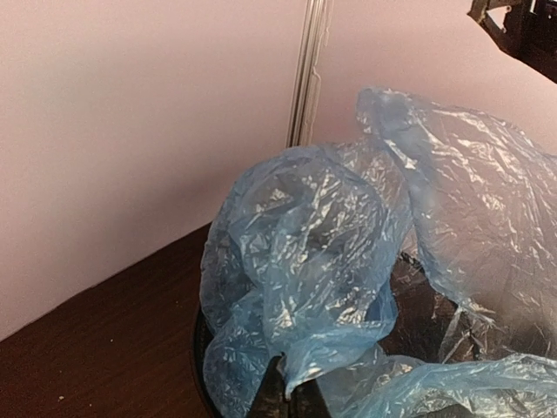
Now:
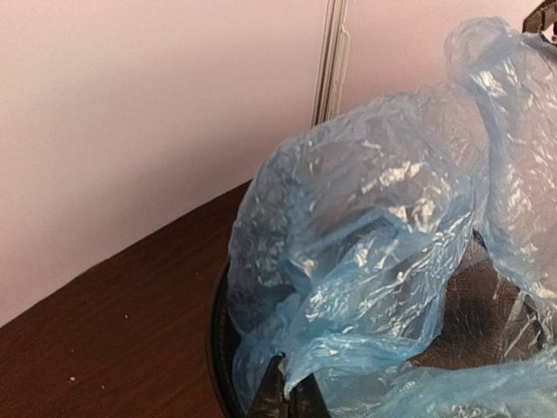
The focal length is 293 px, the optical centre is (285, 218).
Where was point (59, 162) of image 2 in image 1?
[51, 194]
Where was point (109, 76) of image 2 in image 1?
[98, 116]
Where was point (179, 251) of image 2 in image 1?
[160, 280]
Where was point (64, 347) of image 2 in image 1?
[52, 368]
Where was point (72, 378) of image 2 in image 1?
[61, 397]
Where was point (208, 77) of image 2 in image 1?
[188, 118]
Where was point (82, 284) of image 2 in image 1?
[68, 309]
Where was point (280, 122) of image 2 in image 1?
[254, 159]
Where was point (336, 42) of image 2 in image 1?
[307, 82]
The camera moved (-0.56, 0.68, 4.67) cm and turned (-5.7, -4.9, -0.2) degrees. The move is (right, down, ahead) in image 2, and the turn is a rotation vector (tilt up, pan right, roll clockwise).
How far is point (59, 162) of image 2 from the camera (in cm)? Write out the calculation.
Same point in image 1: (51, 194)
Lens distortion: too large to triangulate
Estimated depth ~ 34.0 cm
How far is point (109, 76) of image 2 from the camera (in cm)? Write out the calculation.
Same point in image 1: (98, 116)
Lens distortion: too large to triangulate
Estimated depth ~ 33.8 cm
